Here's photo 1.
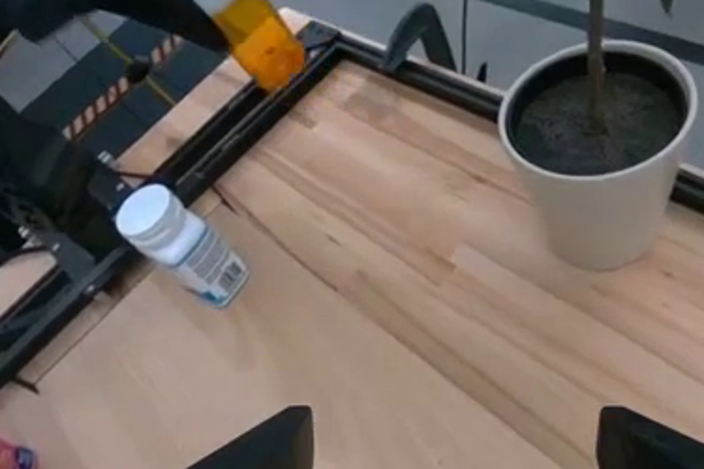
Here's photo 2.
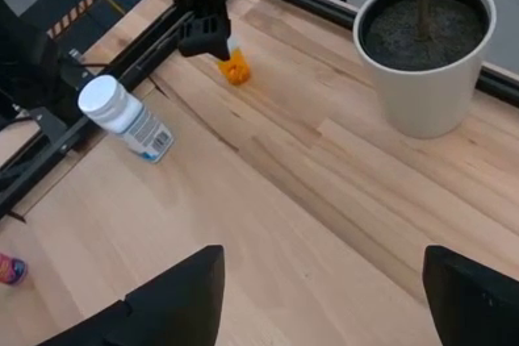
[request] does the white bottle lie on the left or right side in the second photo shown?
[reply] Left.
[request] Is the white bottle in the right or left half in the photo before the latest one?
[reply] Left.
